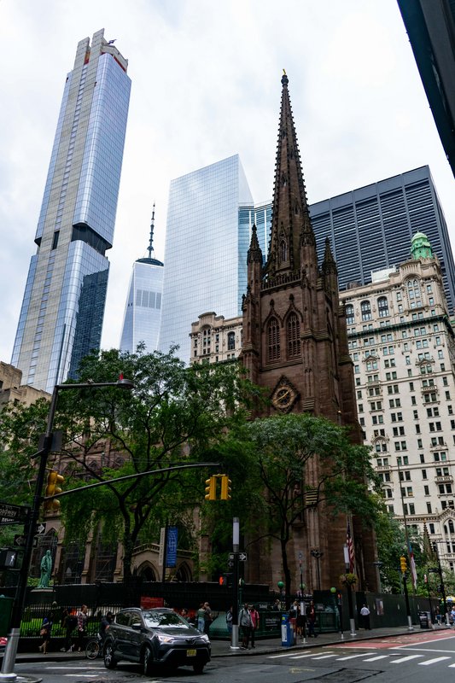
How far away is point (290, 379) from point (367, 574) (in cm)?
1876

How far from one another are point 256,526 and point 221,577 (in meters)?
20.4

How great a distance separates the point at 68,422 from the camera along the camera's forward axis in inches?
1125

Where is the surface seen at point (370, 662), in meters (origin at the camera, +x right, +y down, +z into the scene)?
(4.43, 9.92, 16.69)

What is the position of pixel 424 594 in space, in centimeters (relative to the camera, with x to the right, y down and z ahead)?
(2514, 3227, 6894)

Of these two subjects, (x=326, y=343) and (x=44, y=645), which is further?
(x=326, y=343)

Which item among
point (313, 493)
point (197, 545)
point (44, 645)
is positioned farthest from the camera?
point (197, 545)

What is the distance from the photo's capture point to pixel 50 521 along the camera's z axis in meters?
62.9

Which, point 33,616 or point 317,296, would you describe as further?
point 317,296

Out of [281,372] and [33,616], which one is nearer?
[33,616]

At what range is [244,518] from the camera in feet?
118

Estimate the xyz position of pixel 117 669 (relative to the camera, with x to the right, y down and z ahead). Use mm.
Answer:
(-3254, 9698, 15977)

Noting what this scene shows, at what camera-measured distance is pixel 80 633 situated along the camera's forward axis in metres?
21.5

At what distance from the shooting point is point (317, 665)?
1628 centimetres

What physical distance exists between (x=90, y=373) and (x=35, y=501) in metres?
13.8

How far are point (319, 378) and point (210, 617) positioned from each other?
28.8m

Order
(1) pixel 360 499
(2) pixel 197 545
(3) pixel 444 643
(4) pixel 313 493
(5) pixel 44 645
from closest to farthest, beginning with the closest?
(5) pixel 44 645
(3) pixel 444 643
(1) pixel 360 499
(4) pixel 313 493
(2) pixel 197 545

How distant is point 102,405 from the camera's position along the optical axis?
28312 millimetres

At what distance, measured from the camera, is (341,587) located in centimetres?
4072

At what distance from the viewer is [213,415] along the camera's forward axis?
105 feet

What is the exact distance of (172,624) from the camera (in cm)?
1574

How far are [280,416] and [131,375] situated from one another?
16.3m

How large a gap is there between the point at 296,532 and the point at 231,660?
2693 cm
